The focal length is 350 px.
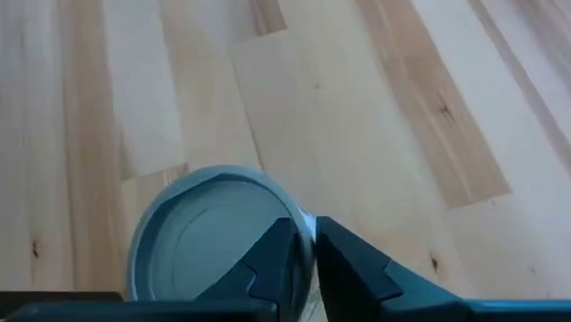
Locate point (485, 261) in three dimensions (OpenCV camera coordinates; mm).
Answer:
(105, 53, 183)

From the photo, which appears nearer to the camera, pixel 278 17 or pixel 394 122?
pixel 394 122

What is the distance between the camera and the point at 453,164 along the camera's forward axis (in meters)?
0.204

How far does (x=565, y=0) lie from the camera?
240 mm

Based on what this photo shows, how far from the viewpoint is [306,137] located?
21.6 centimetres

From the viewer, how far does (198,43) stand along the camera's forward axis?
247mm

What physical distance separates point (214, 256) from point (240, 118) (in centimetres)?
12.1

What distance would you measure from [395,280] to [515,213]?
6.44 inches

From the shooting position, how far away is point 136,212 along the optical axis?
0.673 feet

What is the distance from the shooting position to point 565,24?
0.764ft

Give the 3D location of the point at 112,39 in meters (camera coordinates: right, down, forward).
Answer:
(-0.129, -0.091, 0.254)

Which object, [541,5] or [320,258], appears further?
[541,5]

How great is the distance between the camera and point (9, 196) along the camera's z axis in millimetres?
213

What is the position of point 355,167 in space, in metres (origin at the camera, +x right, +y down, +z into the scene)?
(0.041, 0.004, 0.207)

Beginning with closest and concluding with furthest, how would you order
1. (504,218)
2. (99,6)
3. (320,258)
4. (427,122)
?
(320,258)
(504,218)
(427,122)
(99,6)

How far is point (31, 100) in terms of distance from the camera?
23.9 centimetres

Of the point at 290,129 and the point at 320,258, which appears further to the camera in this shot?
the point at 290,129

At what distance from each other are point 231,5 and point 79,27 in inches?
4.66

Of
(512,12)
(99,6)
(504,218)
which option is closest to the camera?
(504,218)

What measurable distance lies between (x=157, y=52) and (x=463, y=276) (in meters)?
0.239

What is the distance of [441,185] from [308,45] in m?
0.125

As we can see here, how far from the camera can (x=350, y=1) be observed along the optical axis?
0.252 metres

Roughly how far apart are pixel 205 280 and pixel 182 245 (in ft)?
0.049
